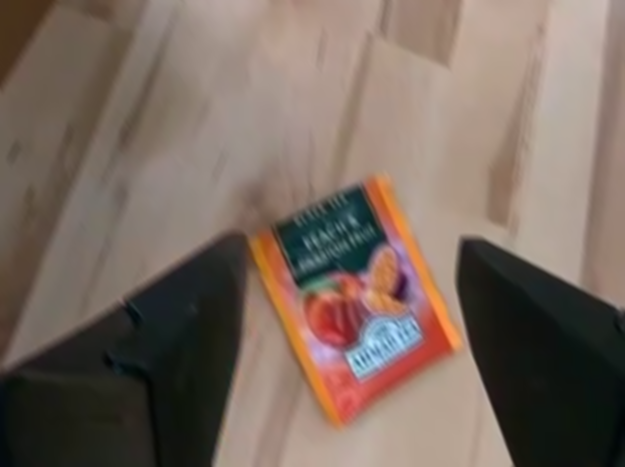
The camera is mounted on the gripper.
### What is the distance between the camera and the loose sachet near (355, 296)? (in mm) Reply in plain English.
Looks like 215 millimeters.

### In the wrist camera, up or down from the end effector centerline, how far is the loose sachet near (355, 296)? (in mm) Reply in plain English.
Estimate: 64 millimeters down.

